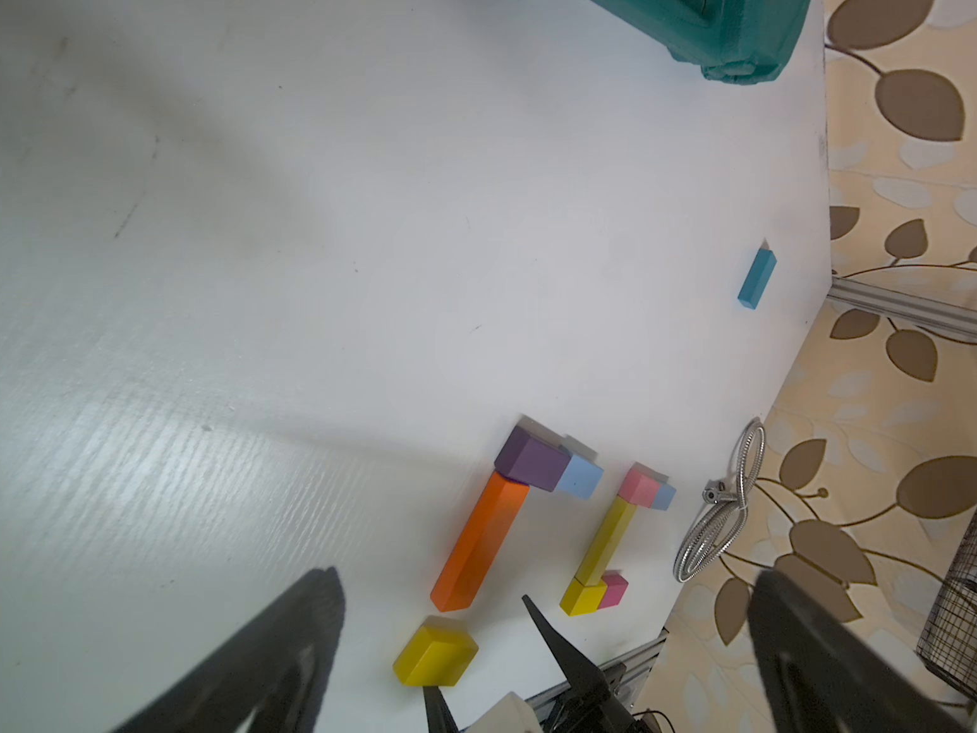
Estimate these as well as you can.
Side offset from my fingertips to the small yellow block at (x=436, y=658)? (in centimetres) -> left 7.4 centimetres
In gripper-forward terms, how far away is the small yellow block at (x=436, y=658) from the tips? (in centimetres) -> 10.4 centimetres
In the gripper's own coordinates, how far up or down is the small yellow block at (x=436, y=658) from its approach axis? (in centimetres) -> down 21.1 centimetres
